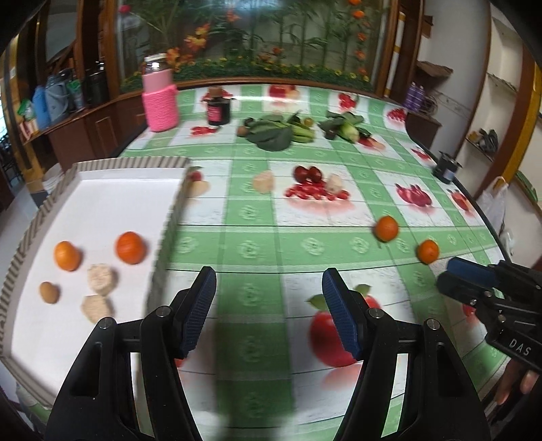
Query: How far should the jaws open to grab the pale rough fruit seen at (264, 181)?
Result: 29mm
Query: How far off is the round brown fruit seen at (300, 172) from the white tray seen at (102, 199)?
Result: 290mm
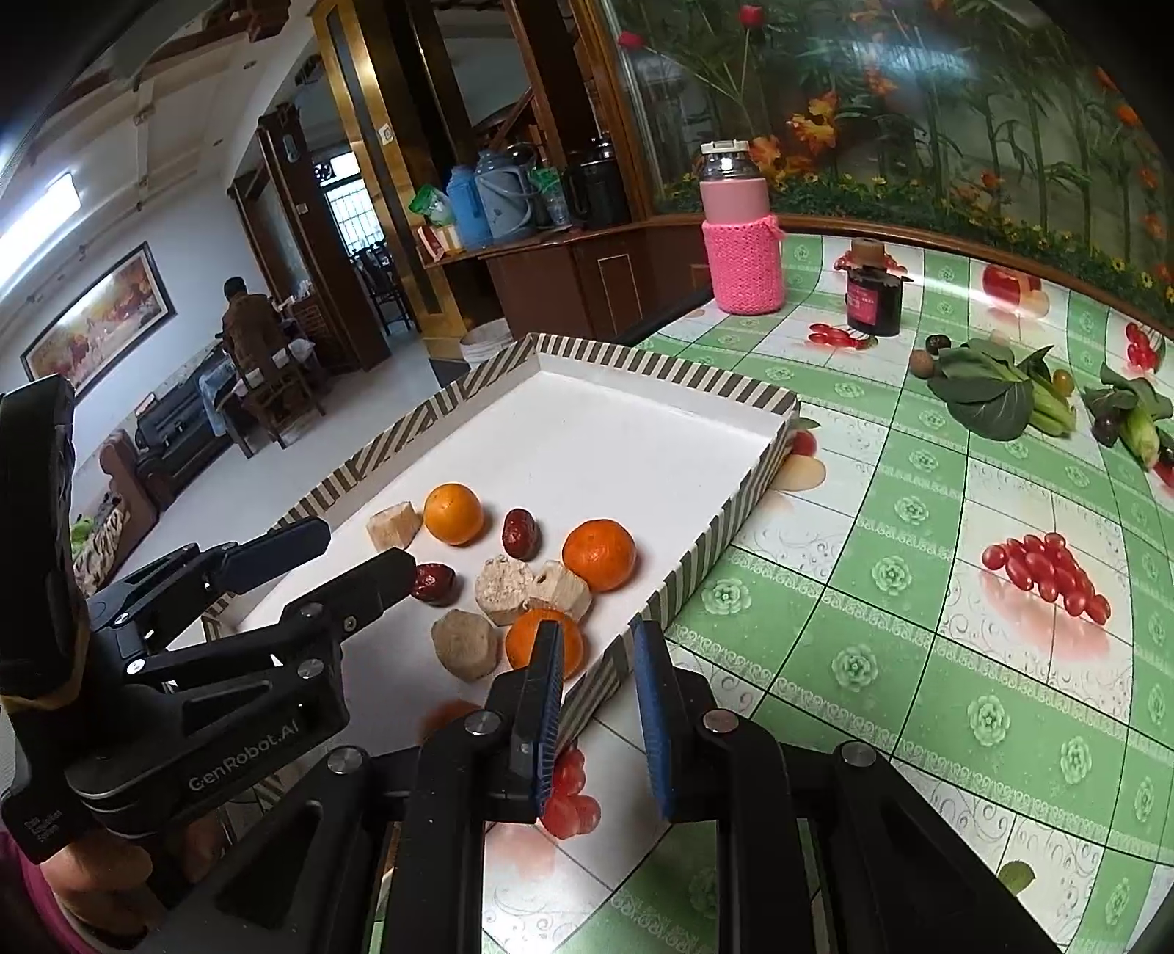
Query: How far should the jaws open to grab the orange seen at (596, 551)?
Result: 32mm
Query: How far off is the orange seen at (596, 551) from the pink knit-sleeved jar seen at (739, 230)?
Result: 353mm
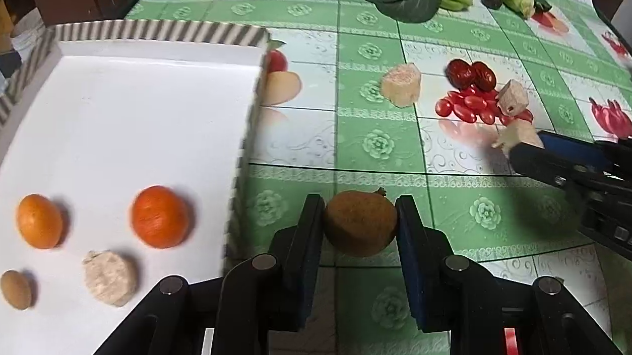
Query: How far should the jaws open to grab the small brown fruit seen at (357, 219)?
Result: 26mm
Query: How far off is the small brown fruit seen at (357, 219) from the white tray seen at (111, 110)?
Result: 199mm
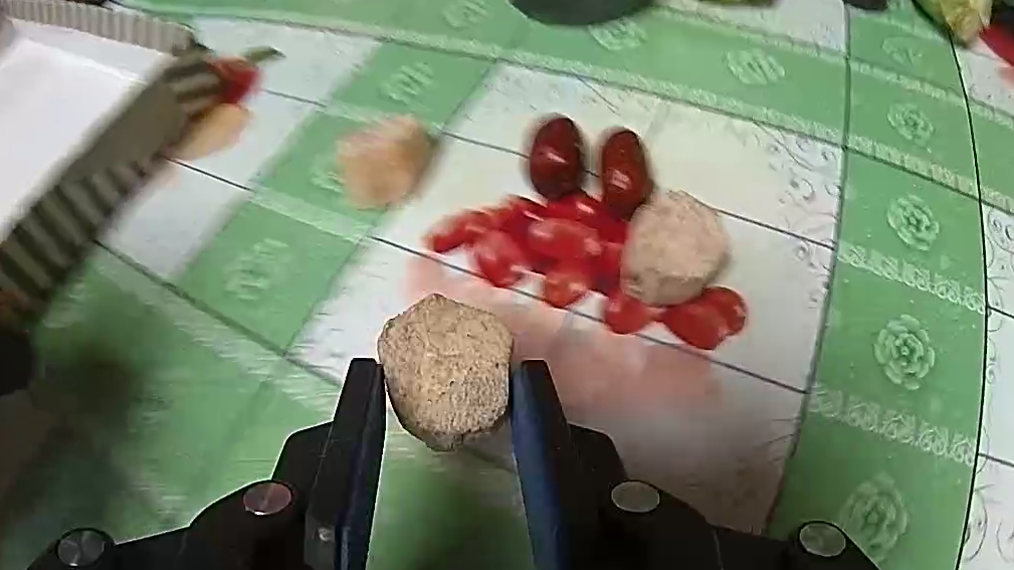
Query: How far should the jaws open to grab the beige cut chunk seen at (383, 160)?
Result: 31mm
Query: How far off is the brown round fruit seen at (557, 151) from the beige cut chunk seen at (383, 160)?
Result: 54mm
